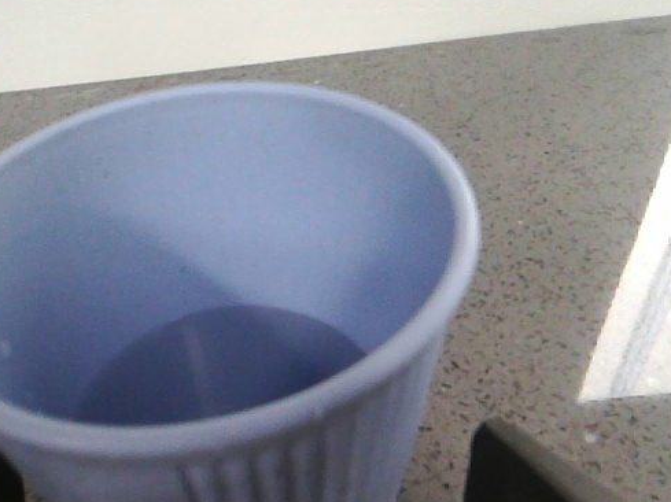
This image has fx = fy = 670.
**Looking at the wrist feed, should the fingers be moved up or down to point at the light blue ribbed cup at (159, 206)?**
up

**fingertips to the light blue ribbed cup, forward component along the gripper's pointing direction only?**
3.6 centimetres

**Does the light blue ribbed cup lie on the left-hand or right-hand side of the gripper?**
left

